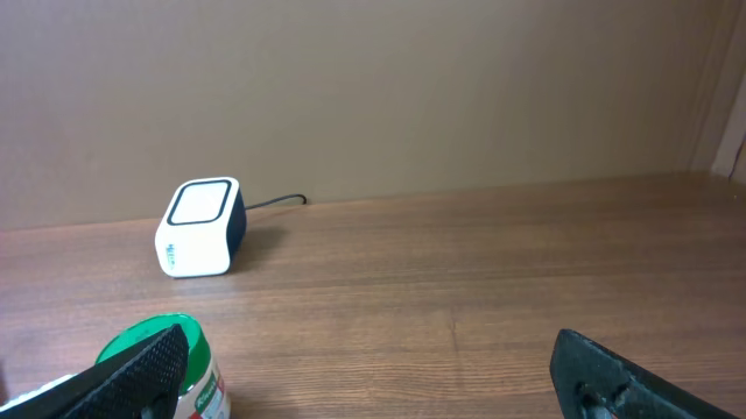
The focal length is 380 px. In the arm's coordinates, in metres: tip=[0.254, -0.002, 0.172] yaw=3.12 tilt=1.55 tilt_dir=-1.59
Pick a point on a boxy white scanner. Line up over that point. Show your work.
Boxy white scanner: pixel (201, 232)
Spot straight below the gripper: below the picture
Offset right in the picture ≈ -0.217 m
Offset up in the picture ≈ 0.327 m
Picture right, in the arm's axes = (cos(yaw), sin(yaw)) = (cos(3.12), sin(3.12)) = (-1.000, 0.022)
Picture up, in the arm's axes = (-sin(yaw), cos(yaw)) = (-0.022, -1.000)
Move = offset right · picture right + offset up · picture up = -0.217 · (-1.000, 0.022) + 0.327 · (-0.022, -1.000) = (0.210, -0.332) m
New position = tip + move = (0.254, -0.002) + (0.210, -0.332) = (0.464, -0.334) m
Distance to move = √(0.210² + (-0.332)²) = 0.393 m
Already lined up (within 0.02 m)? 0.393 ≥ 0.02, so no
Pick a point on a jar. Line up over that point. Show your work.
Jar: pixel (203, 396)
Spot straight below the gripper: below the picture
Offset right in the picture ≈ -0.123 m
Offset up in the picture ≈ 0.099 m
Picture right, in the arm's axes = (cos(yaw), sin(yaw)) = (cos(3.12), sin(3.12)) = (-1.000, 0.022)
Picture up, in the arm's axes = (-sin(yaw), cos(yaw)) = (-0.022, -1.000)
Move = offset right · picture right + offset up · picture up = -0.123 · (-1.000, 0.022) + 0.099 · (-0.022, -1.000) = (0.121, -0.102) m
New position = tip + move = (0.254, -0.002) + (0.121, -0.102) = (0.375, -0.104) m
Distance to move = √(0.121² + (-0.102)²) = 0.158 m
Already lined up (within 0.02 m)? 0.158 ≥ 0.02, so no
